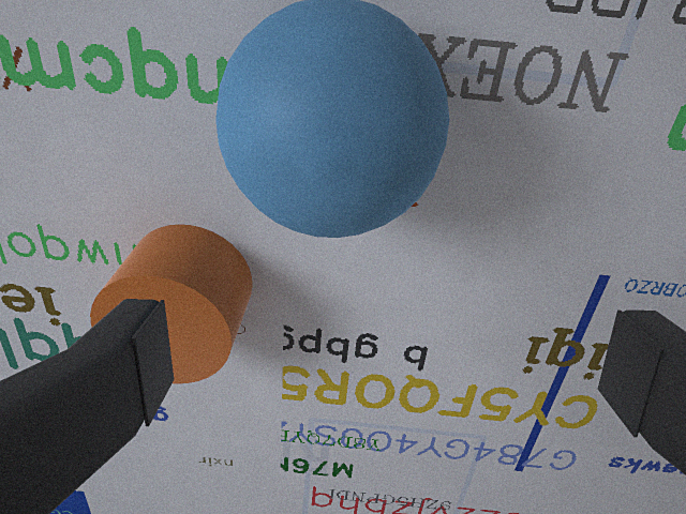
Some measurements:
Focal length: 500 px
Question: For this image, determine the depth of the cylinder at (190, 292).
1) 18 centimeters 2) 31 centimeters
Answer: 1

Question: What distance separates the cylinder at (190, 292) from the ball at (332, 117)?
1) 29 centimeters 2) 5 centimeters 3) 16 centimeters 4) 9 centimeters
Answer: 4

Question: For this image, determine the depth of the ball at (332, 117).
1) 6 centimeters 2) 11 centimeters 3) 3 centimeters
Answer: 2

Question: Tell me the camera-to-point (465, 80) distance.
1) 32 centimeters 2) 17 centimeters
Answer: 2

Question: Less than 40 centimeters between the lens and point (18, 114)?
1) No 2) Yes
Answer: 2

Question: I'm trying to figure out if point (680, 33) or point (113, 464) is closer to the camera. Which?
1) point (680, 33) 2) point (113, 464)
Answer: 1

